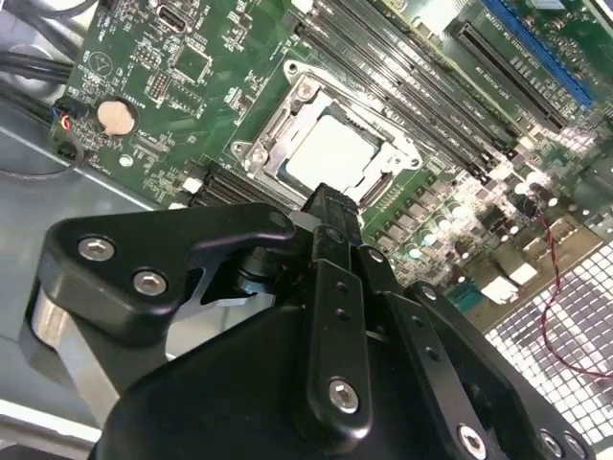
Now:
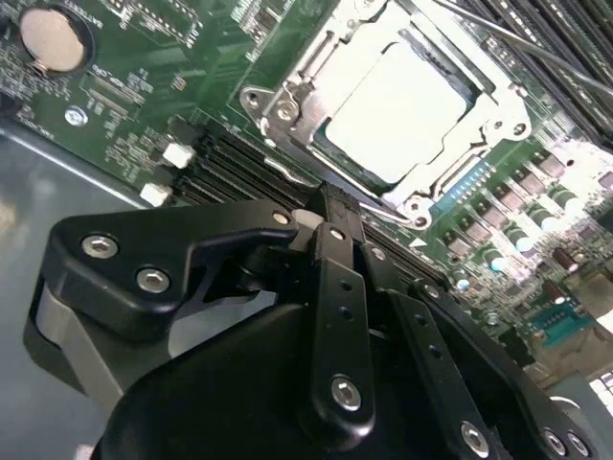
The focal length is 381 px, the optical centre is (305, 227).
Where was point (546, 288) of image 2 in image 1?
[454, 271]
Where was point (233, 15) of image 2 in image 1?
[225, 99]
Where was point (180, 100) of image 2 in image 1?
[192, 149]
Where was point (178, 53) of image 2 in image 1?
[191, 121]
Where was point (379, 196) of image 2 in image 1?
hidden
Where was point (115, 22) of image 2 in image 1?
[153, 105]
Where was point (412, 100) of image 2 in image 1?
[339, 147]
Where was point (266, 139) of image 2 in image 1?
[248, 173]
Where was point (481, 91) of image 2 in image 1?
[384, 141]
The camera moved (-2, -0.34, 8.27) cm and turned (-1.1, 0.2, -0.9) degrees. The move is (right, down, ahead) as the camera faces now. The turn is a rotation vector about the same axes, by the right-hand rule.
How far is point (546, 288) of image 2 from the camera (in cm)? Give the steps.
Same point in image 1: (454, 271)
Lens distortion: small
With the camera's turn undone = (454, 271) rotated by (1.1, -0.2, 0.9) degrees = (452, 266)
Parallax in x = 452 - 546 = -94 px
Pixels from centre = 452 - 305 = 147 px
Depth = (focal length * move right - pixels from centre * move ahead) / parallax = (381 * (-2) - 147 * 8.27) / (-94) = (-762 - 1215.69) / (-94) = -1977.69 / (-94) = 21.0 cm
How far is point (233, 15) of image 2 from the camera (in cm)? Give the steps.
Same point in image 1: (225, 99)
Lens distortion: small
With the camera's turn undone = (225, 99) rotated by (1.1, -0.2, 0.9) degrees = (225, 89)
Parallax in y = 89 - 15 = 74 px
Pixels from centre = 89 - 227 = -138 px
Depth = (focal length * move down - pixels from centre * move ahead) / parallax = (381 * (-0.34) - (-138) * 8.27) / 74 = (-129.54 - (-1141.26)) / 74 = 1011.72 / 74 = 13.7 cm
